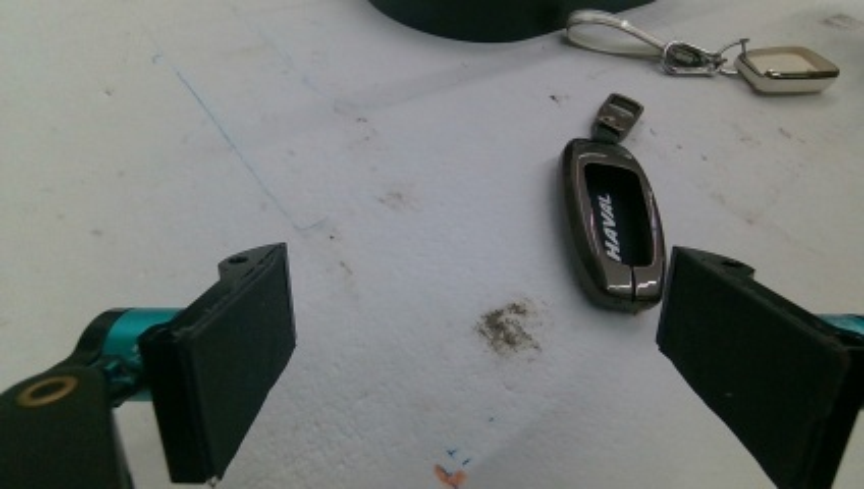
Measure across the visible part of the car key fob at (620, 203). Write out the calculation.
True span ≈ 3.9 cm
Edges: (566, 213), (652, 198)
Span in the image = sqrt((652 - 566)^2 + (213 - 198)^2) = 87 px
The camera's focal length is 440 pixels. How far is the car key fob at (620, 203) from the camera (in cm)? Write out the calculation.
Depth = focal length * true span / span in the image = 440 * 3.9 / 87 = 19.7 cm
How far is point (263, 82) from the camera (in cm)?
23.1
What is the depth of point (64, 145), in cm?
18.7
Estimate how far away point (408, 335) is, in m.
0.15
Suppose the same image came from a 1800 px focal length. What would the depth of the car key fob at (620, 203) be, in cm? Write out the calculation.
Depth = focal length * true span / span in the image = 1800 * 3.9 / 87 = 80.7 cm
